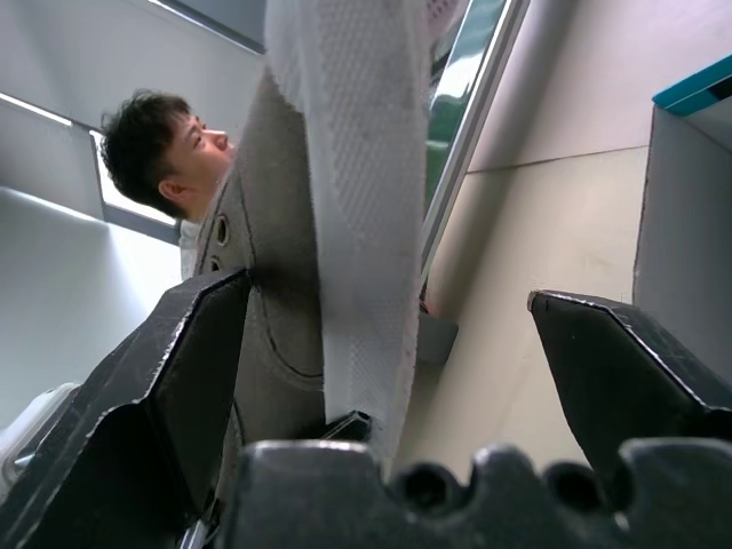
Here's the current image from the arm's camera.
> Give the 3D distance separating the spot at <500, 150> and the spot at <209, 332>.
about 425 millimetres
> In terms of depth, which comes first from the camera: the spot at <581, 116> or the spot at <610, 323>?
the spot at <610, 323>
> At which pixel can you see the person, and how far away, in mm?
<161, 148>, 849 millimetres
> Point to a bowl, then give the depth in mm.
I can't see the bowl here.
